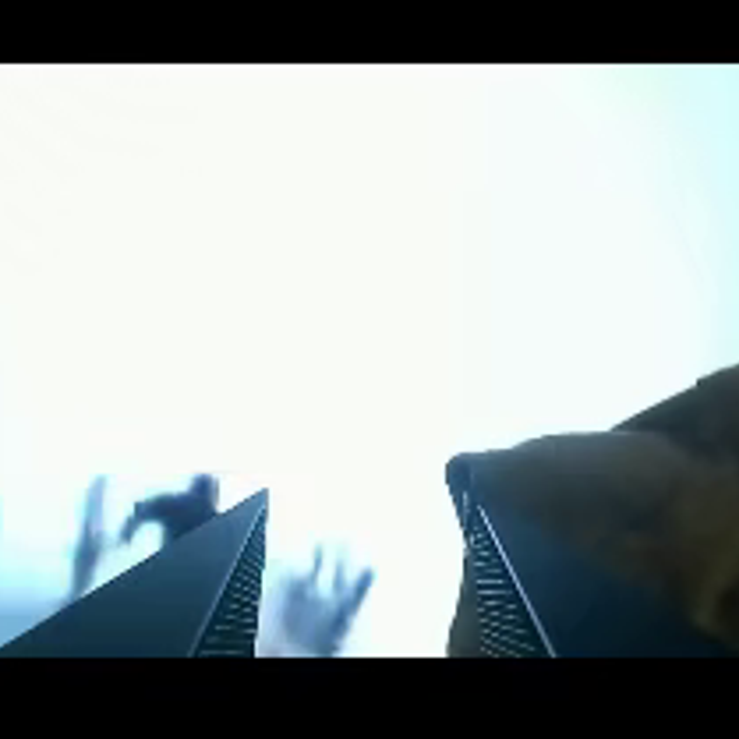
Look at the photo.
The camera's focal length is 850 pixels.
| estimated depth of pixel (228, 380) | 0.203 meters |
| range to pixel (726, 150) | 0.208 meters |
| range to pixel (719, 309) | 0.210 meters |
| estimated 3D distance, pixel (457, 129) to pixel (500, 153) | 0.012 meters |
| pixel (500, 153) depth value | 0.205 meters |
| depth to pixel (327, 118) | 0.202 meters |
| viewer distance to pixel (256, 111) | 0.201 meters |
